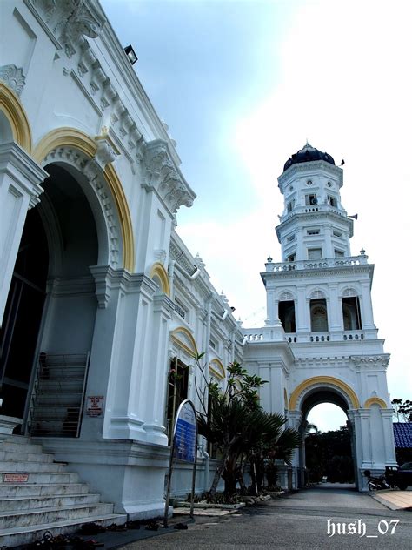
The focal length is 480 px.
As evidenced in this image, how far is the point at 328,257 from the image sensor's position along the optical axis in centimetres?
2695

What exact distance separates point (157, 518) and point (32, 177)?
5148 mm

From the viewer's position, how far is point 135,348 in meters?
7.65

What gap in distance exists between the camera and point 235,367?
1415cm

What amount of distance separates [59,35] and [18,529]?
5803 millimetres

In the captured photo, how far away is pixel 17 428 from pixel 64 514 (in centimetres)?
269

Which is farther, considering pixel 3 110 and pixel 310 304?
pixel 310 304

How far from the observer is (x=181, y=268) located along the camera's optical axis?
1327cm

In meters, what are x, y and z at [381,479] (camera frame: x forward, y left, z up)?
(20.52, -7.46, -8.68)

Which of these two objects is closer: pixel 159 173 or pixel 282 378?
pixel 159 173

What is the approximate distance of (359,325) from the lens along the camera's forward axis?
25875 mm

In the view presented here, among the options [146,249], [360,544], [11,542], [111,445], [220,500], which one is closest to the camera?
[11,542]

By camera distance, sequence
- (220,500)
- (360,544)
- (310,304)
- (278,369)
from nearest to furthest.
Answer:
(360,544), (220,500), (278,369), (310,304)

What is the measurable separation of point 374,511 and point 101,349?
7.02 meters

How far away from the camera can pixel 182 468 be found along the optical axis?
12055 millimetres

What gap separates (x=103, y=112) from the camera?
24.7 ft

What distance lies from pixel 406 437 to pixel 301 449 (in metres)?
7.15

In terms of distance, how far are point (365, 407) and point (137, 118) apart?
1884 centimetres

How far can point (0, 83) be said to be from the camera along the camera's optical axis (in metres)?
5.03

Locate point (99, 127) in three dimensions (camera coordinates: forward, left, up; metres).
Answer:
(7.45, 1.65, 2.28)

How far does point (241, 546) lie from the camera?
15.4ft

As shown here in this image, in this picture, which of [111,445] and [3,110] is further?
[111,445]

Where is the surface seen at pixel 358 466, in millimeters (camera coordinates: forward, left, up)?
(22422, -7101, -8882)
